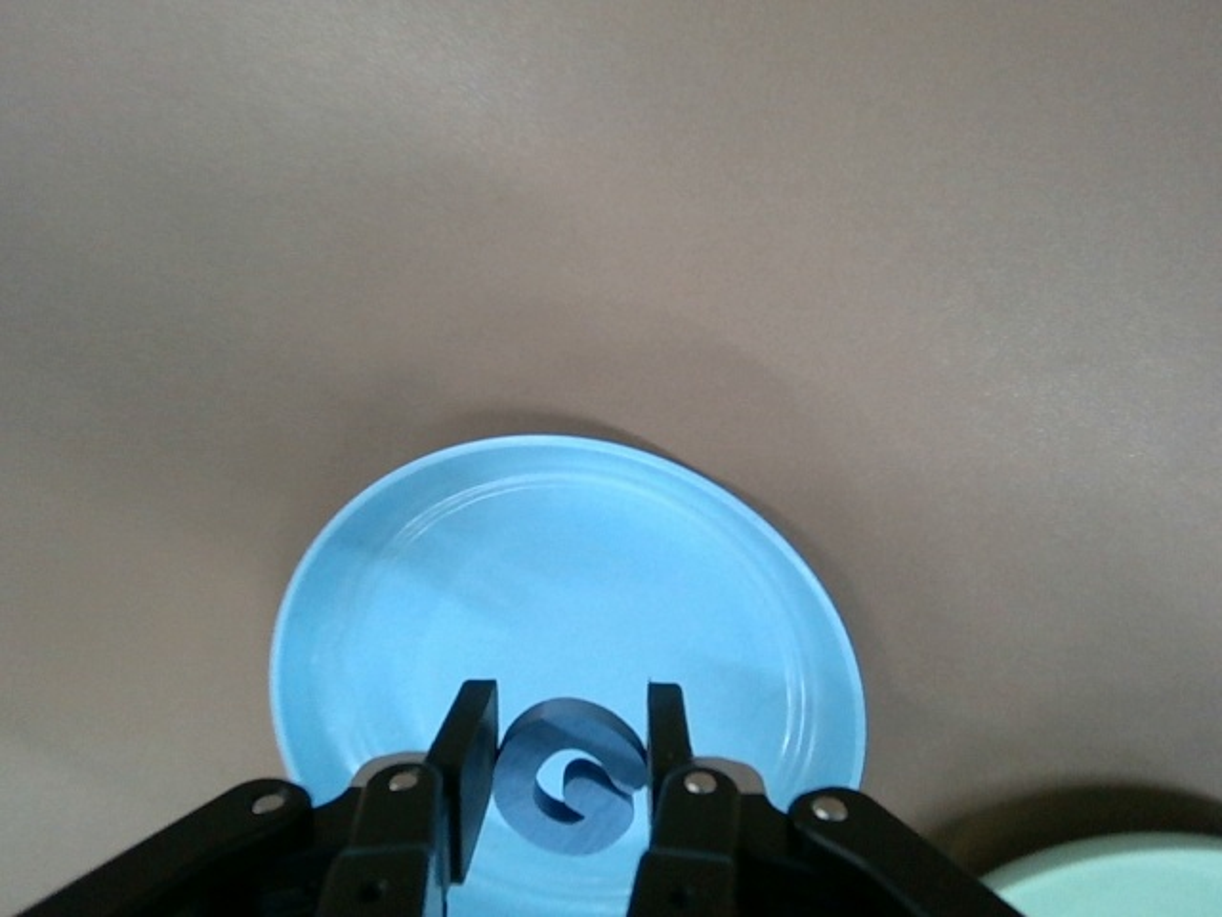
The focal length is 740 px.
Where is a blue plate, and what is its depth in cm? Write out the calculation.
Location: (545, 564)
Edges: (280, 617), (839, 622)
Size in pixels = √((839 - 280)² + (622 - 617)²) = 559 px
True size ≈ 17.9 cm
Distance from the camera = focal length · true size / size in pixels = 740 · 17.9 / 559 = 23.7 cm
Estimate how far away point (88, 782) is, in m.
0.30
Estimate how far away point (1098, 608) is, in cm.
23.7
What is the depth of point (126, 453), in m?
0.27
